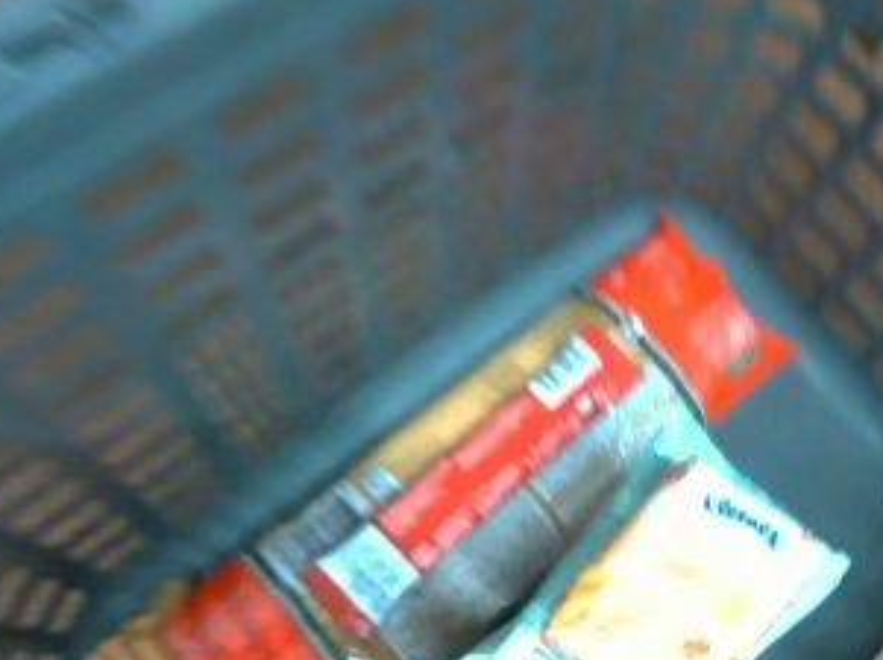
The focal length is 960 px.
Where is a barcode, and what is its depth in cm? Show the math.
Location: (555, 382)
Endpoints: (540, 398), (592, 346)
Apparent size = √((592 - 540)² + (398 - 346)²) = 74 px
Real size ≈ 3.2 cm
Distance from the camera = focal length × real size / apparent size = 960 × 3.2 / 74 = 41.5 cm
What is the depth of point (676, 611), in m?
0.283
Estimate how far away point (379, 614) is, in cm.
36.1
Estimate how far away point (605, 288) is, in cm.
43.2
